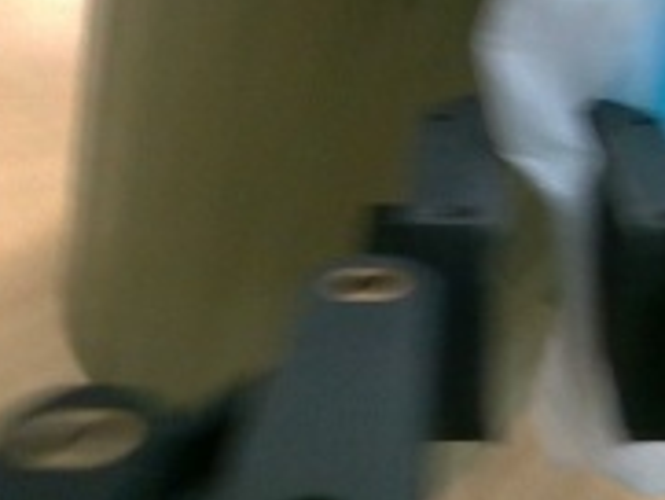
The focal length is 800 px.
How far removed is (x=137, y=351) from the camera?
22.1 cm

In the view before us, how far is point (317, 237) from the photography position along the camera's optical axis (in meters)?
0.171

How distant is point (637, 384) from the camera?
78 mm

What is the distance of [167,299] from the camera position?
0.203 metres

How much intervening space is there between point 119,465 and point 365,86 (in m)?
0.100

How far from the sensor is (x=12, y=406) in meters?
0.236

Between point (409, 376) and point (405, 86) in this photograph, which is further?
point (405, 86)

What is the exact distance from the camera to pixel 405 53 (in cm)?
14.0

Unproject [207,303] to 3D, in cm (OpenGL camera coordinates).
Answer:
(-2.8, -1.2, -19.5)

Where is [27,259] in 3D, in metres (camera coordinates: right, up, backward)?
(-0.093, -0.002, -0.275)

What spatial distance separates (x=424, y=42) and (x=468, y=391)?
7.6cm

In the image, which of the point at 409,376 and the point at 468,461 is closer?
the point at 409,376

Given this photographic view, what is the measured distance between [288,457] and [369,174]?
0.108 meters

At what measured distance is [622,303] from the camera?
0.076 metres

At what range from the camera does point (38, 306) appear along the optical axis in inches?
10.34

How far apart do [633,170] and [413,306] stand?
3.2cm
